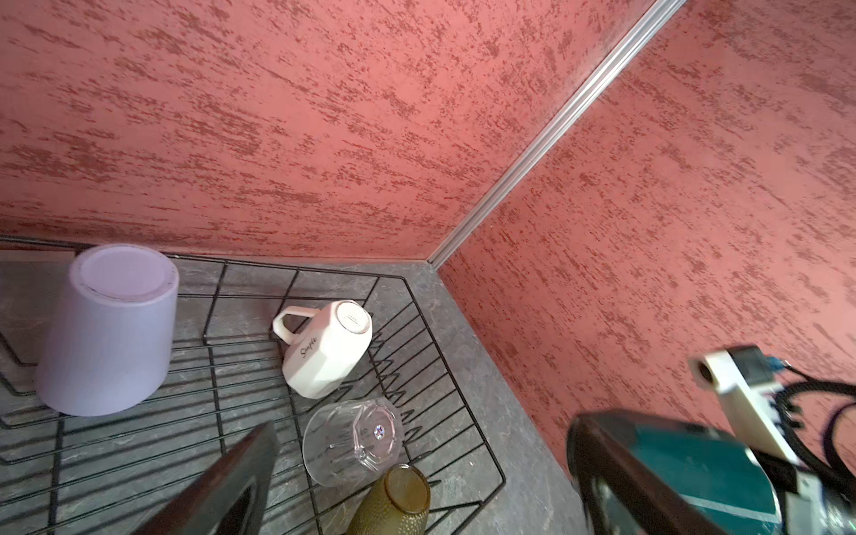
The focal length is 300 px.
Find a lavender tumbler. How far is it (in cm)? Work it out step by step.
Pixel: (102, 368)
Edges: (88, 415), (138, 246)
Size in the image = √((138 − 88)² + (415 − 246)²) = 176 px
Physical size ≈ 14.6 cm
Distance from the camera = focal length × physical size ÷ size in the image = 300 × 14.6 ÷ 176 = 24.9 cm
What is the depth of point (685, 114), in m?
0.620
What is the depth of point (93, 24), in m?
0.240
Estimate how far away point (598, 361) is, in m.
0.715
